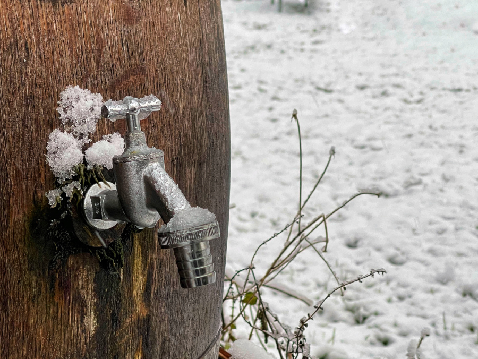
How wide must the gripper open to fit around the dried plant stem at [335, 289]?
3 mm wide.
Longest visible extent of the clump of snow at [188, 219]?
It's 33 mm long.
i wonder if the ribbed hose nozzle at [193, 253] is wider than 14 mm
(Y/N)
Y
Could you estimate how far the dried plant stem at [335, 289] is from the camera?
It's roughly 646 mm from the lens.
